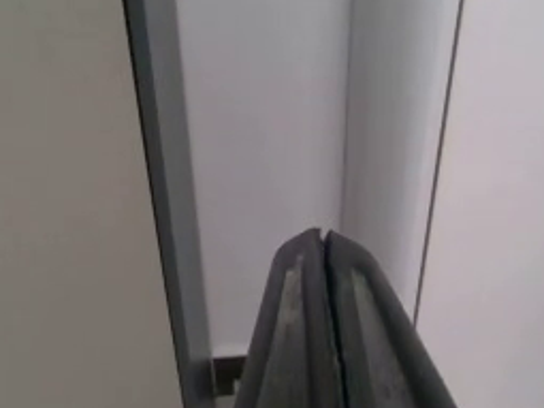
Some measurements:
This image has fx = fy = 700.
<question>depth from camera for the point at 220,334
In centimeters, please.</question>
<answer>76</answer>
<question>Give me the range from the camera to the point at 308,212. In centimeters, please.</question>
<answer>69</answer>
<question>whats closer to the camera the point at 284,218 or the point at 84,257</question>
<answer>point at 84,257</answer>
<question>how far away is the point at 284,195 from the camera in this shot
In centimeters, please.</question>
<answer>68</answer>
<question>Next: the point at 67,33 or the point at 216,238, which is closer to the camera?</question>
<answer>point at 67,33</answer>
